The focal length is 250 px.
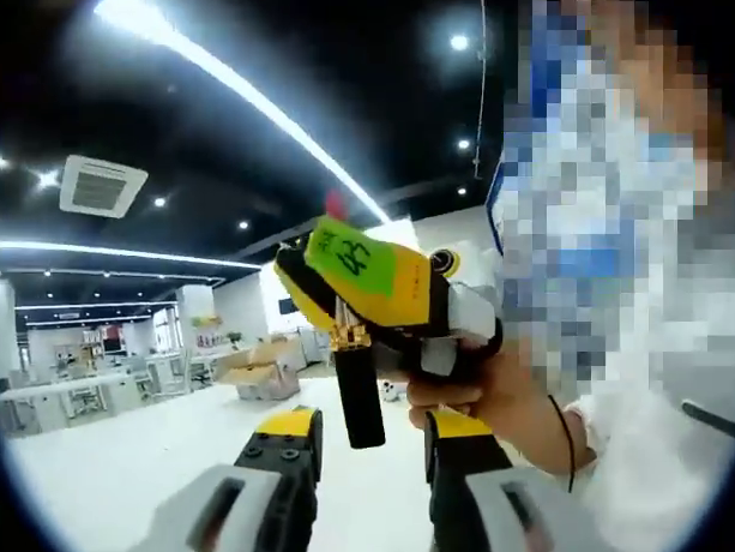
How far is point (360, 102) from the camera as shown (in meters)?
2.24

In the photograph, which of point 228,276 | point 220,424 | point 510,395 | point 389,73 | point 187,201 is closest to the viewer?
point 510,395

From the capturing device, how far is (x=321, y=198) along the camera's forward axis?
163.73 inches

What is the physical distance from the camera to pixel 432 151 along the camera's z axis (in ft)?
10.87

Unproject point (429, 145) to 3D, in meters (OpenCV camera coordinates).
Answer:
(0.868, -1.855, 3.180)

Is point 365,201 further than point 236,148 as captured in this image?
Yes

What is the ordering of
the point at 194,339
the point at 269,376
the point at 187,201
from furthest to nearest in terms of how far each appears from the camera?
the point at 194,339 > the point at 187,201 > the point at 269,376

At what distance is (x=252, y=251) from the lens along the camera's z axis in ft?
16.77

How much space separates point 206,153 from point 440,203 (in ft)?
14.16

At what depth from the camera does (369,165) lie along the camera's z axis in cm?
341.9

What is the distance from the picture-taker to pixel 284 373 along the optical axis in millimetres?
816

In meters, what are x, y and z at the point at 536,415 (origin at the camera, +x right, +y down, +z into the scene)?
(0.145, 0.118, 0.156)

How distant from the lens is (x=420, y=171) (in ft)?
12.49

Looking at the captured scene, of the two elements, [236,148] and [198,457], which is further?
[236,148]

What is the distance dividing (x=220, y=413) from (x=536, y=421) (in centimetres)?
89.1

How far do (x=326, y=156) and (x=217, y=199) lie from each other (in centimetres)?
190.7

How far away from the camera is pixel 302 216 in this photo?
15.131ft

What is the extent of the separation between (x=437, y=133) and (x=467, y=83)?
0.95 meters

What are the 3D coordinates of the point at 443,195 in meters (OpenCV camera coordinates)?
(1.451, -1.581, 4.587)

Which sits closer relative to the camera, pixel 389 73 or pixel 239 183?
pixel 389 73

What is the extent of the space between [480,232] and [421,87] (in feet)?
10.80

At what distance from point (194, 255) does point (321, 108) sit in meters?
4.08

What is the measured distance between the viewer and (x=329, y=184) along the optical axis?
12.375 feet
